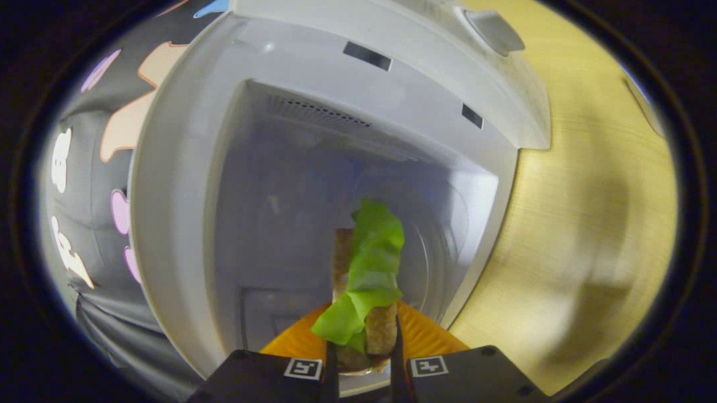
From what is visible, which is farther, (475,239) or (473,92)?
(475,239)

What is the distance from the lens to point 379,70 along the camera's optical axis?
0.268ft

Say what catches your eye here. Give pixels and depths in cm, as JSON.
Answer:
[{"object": "food", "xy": [366, 281], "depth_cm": 9.5}]

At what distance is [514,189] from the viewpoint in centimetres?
17.1

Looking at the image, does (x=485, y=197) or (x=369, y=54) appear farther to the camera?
(x=485, y=197)

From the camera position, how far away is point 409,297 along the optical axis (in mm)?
189

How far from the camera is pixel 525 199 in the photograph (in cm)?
15.8

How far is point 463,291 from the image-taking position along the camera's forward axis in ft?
0.540

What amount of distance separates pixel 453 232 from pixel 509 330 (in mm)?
135

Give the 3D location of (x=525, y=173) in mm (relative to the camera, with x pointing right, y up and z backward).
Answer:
(165, 34, -162)

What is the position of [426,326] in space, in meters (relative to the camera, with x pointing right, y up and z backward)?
(0.036, -0.075, -0.090)

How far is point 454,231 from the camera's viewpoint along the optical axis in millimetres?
171

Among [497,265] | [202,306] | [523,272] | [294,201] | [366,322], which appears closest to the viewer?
[202,306]

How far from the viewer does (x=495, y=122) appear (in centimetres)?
12.5

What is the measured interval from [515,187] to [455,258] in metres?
0.102

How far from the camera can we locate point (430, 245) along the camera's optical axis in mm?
187

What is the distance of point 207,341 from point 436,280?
7.37 inches

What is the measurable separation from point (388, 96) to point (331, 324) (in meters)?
0.125
